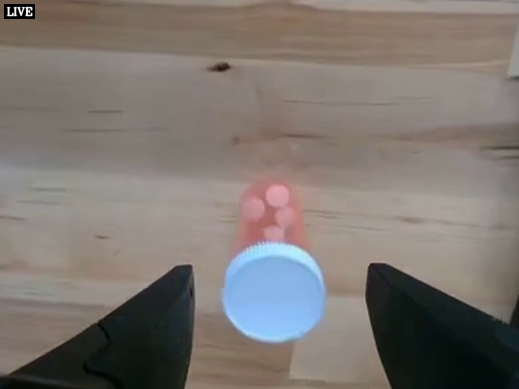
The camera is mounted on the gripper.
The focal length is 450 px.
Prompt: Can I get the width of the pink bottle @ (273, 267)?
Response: 22 millimeters

